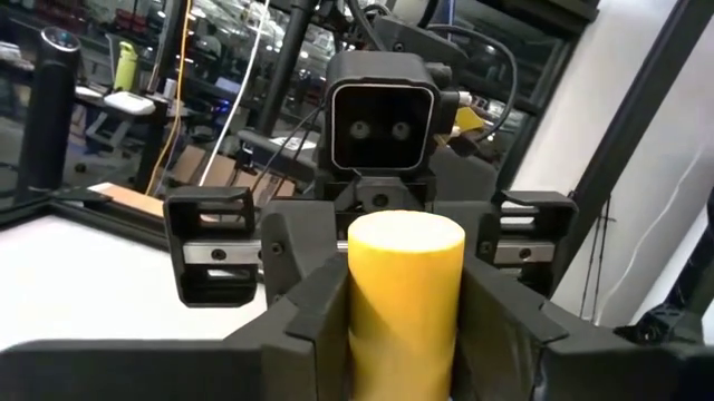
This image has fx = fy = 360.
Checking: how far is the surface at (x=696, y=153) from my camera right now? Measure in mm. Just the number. 2473
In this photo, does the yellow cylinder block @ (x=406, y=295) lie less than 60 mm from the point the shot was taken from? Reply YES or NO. NO
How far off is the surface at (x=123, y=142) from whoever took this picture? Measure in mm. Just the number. 2408
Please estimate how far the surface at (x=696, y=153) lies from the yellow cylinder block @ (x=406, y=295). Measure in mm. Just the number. 3347
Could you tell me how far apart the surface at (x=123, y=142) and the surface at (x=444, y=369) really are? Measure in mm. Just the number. 2858
